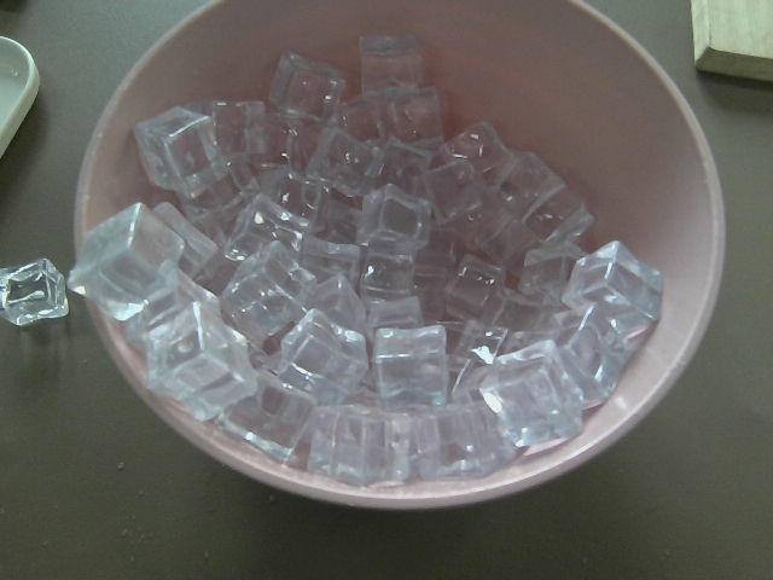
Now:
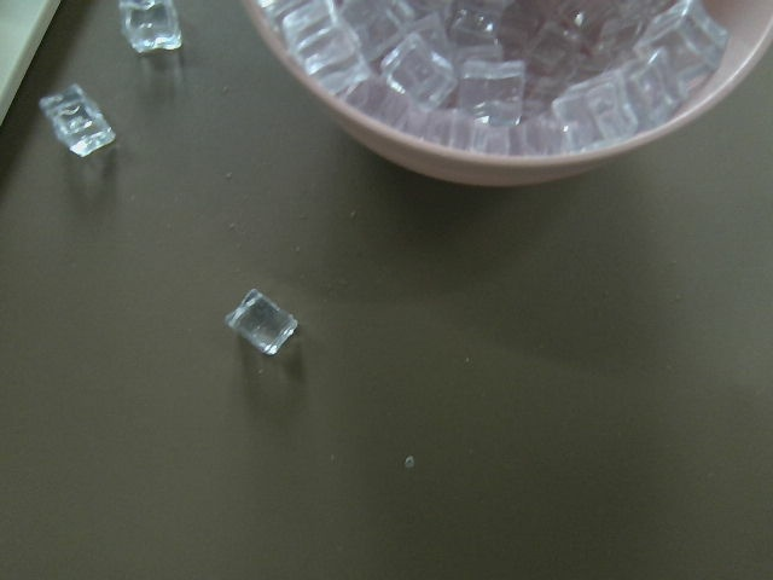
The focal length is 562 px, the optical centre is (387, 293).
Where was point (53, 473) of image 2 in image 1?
out of view
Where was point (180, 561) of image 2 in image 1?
out of view
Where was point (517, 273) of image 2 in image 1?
hidden
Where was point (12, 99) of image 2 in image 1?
out of view
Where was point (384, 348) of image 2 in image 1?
hidden
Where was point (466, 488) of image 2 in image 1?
out of view
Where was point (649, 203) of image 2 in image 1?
hidden
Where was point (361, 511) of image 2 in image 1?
out of view
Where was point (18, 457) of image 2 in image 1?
out of view
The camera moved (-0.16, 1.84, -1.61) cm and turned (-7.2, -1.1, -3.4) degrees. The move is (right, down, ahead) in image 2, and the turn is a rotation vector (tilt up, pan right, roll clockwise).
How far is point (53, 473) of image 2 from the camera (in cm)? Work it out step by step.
In image 1: out of view, so can't triangulate
Depth ≈ 24.7 cm
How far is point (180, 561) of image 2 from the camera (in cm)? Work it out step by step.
In image 1: out of view, so can't triangulate
Depth ≈ 23.9 cm
